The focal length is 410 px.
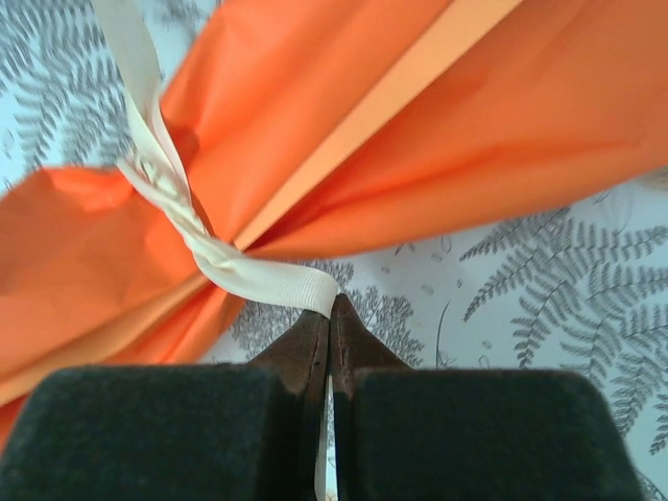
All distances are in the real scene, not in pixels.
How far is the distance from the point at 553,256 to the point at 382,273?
0.079m

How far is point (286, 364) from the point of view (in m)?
0.082

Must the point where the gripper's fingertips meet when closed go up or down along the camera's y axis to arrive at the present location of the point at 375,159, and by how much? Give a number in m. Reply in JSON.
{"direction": "up", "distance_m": 0.052}

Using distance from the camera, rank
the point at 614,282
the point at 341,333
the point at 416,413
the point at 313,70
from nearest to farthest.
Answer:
the point at 416,413 → the point at 341,333 → the point at 313,70 → the point at 614,282

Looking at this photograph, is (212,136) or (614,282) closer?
(212,136)

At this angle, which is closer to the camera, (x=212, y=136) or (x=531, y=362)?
(x=212, y=136)

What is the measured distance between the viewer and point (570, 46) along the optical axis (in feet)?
0.457

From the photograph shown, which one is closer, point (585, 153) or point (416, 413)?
point (416, 413)

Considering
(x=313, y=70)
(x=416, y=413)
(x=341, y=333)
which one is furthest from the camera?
(x=313, y=70)

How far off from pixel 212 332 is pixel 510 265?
0.443 feet

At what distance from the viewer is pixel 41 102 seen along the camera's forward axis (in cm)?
20.1

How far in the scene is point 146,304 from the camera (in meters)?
0.138

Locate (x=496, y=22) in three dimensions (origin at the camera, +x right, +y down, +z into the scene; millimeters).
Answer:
(50, -70, 127)

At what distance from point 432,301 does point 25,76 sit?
0.227m

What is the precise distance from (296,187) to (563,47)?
103 millimetres

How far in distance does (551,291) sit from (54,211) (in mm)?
213

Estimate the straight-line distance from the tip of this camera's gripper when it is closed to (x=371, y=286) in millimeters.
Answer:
47

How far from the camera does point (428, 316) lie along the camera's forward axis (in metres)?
0.191

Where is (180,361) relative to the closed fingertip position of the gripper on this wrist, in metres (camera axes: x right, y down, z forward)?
(-0.059, 0.024, 0.009)

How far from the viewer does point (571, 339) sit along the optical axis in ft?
0.616

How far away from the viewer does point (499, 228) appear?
0.621ft

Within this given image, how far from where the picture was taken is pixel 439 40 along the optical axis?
0.129m

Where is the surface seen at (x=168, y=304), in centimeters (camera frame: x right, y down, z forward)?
(-5.8, 1.9, 14.3)

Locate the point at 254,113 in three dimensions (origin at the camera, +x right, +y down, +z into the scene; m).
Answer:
(-0.028, -0.047, 0.142)

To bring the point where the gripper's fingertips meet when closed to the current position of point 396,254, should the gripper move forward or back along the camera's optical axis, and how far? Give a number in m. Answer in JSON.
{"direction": "forward", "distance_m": 0.043}

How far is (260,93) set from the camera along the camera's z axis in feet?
0.462

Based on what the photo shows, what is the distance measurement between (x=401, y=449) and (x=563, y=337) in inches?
7.42
